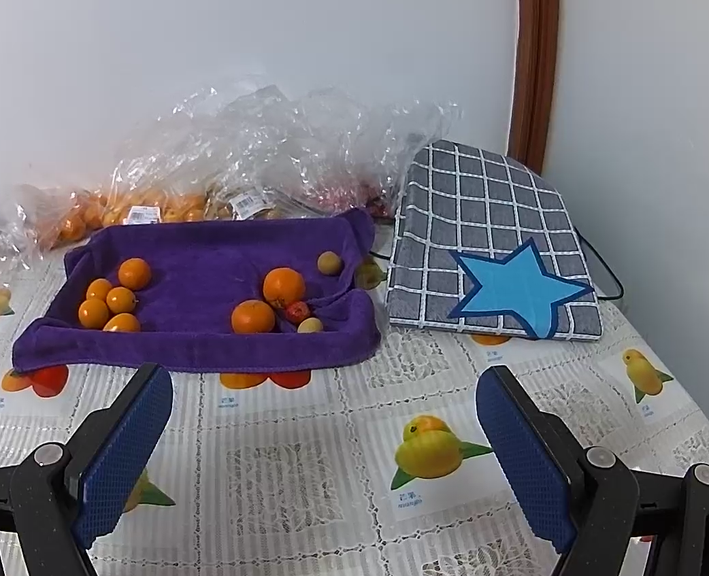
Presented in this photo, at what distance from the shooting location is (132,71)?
0.52 metres

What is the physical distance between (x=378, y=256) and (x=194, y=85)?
0.39m

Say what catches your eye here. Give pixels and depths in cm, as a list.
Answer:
- blue star (494, 262): 47.2 cm
- purple towel (208, 350): 35.7 cm
- small red fruit (294, 311): 41.0 cm

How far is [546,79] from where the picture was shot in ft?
1.99

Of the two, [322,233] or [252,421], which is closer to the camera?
[252,421]

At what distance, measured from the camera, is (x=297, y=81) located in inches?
23.31

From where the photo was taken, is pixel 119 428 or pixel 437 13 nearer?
pixel 119 428

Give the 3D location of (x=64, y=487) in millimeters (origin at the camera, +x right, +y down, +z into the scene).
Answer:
(-56, 41, 61)

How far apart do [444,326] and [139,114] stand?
552 mm

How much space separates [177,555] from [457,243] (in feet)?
1.43

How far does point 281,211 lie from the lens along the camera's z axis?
1.803 ft

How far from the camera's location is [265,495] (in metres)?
0.28

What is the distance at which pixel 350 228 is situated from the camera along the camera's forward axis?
0.51m

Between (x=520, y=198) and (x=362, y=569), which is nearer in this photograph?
(x=362, y=569)

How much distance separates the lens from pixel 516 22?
1.942 ft

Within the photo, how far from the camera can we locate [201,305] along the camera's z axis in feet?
1.42

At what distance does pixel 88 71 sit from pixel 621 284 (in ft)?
2.89

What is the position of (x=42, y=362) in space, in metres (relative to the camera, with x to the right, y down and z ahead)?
(-0.321, 0.086, 0.344)
